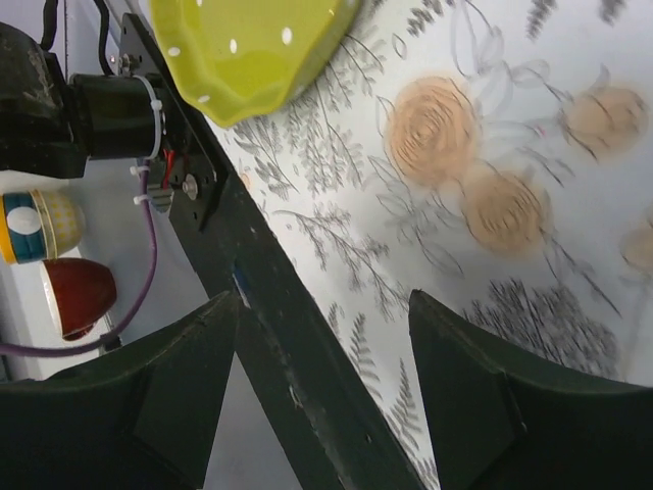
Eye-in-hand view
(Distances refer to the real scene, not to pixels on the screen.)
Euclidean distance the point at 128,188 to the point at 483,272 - 16.6 inches.
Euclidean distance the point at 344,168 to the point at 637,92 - 4.4 inches.
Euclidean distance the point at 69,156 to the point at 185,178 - 3.1 inches.
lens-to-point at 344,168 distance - 7.4 inches.
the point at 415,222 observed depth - 6.5 inches.
